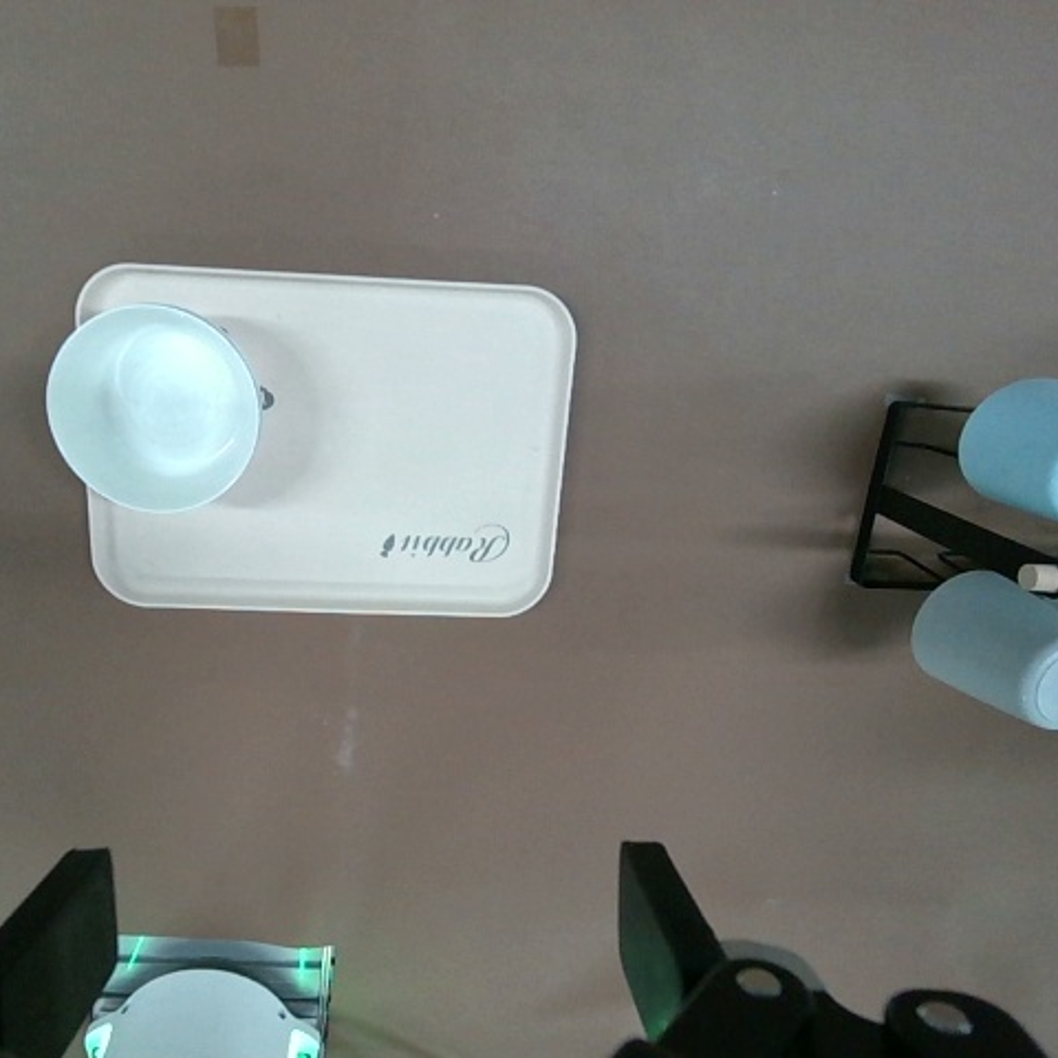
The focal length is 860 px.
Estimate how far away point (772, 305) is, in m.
0.546
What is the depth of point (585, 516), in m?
0.583
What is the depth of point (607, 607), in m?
0.605
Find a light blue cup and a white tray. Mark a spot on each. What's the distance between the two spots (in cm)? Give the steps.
Light blue cup: at (1043, 441), depth ≈ 44.3 cm
White tray: at (397, 490), depth ≈ 56.7 cm
Difference across the image ≈ 34.2 cm
Depth difference = 56.7 - 44.3 = 12.4 cm
Total distance = √(difference across the image² + depth difference²) = √(34.2² + 12.4²) = 36.4 cm
